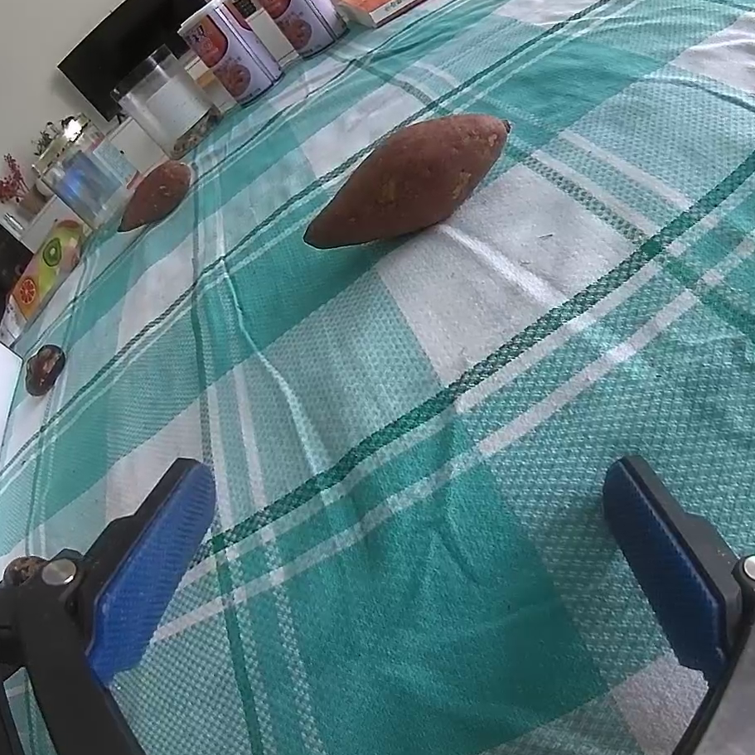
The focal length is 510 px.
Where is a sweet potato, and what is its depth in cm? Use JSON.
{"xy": [408, 183], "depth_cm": 19.1}
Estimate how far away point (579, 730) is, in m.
0.08
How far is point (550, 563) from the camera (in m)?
0.11
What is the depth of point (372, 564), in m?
0.13
